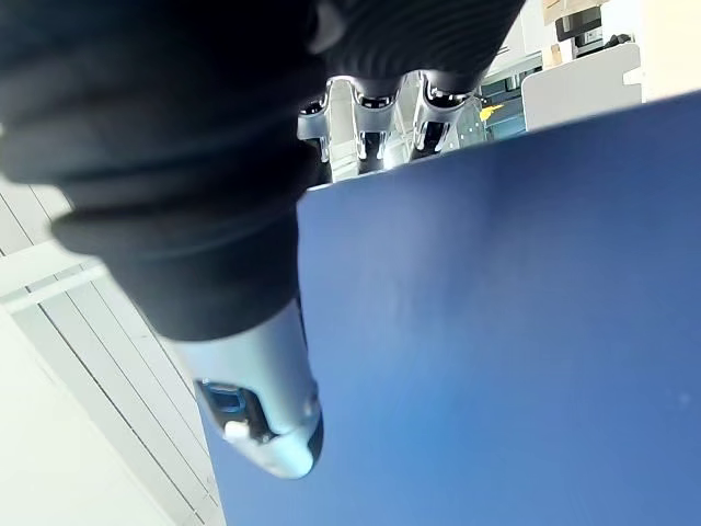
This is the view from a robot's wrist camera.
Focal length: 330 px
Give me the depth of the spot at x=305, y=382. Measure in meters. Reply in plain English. The spot at x=305, y=382 is at a depth of 0.085 m.
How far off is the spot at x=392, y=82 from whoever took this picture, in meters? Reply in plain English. The range from the camera to the spot at x=392, y=82 is 0.130 m.
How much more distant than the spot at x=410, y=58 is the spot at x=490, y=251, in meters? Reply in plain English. Depth-wise, the spot at x=490, y=251 exceeds the spot at x=410, y=58 by 0.026 m.
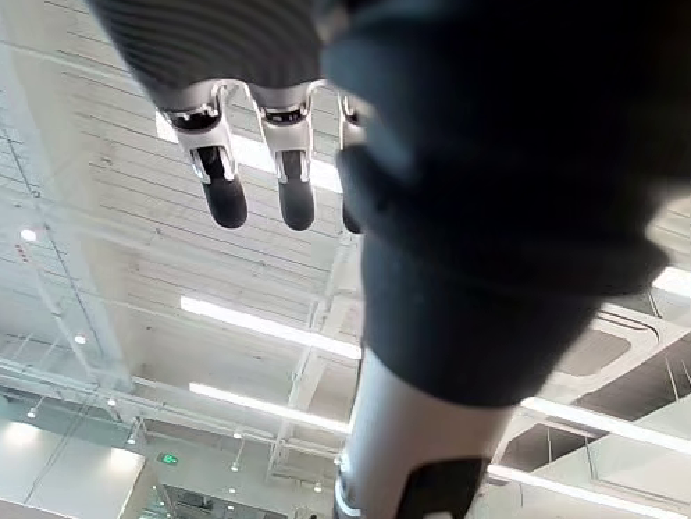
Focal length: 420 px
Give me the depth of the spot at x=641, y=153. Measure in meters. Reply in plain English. The spot at x=641, y=153 is at a depth of 0.045 m.
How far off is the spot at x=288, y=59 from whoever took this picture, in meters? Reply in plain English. The range from the camera to the spot at x=288, y=59 is 0.073 m.
